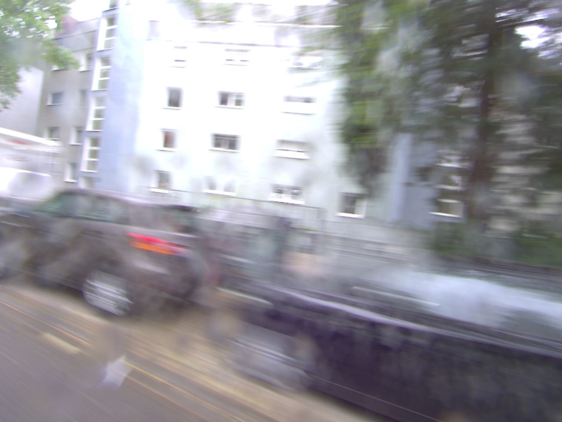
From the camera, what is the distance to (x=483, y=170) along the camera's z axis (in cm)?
1191

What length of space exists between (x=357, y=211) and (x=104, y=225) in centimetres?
1803

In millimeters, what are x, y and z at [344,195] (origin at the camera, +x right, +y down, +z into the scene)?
(3907, -899, 21581)

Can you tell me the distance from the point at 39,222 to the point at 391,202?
18.9 metres

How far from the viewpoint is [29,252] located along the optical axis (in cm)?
495

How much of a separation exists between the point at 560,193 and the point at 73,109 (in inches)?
1185

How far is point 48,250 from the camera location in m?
4.88

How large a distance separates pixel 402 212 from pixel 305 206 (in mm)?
5647

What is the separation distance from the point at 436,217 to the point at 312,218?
23.4 ft

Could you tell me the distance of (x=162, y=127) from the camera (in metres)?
23.4

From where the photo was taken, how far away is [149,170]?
23353 mm

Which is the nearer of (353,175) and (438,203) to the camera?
(353,175)

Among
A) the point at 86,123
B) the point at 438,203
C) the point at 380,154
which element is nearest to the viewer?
the point at 380,154

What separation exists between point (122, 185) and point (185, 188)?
14.0ft

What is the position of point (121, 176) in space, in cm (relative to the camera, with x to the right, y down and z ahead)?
(-1059, -219, 2282)

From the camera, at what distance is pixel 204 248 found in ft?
16.1

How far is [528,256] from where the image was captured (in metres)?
9.26

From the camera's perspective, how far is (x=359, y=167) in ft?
38.9

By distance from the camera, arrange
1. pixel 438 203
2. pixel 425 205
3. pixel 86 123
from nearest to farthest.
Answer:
pixel 438 203 < pixel 425 205 < pixel 86 123

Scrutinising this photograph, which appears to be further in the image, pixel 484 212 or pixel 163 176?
pixel 163 176

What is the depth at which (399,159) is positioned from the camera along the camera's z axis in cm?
2063

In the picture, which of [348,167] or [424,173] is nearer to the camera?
[348,167]

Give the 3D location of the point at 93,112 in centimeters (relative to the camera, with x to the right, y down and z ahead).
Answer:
(-1328, -672, 2448)
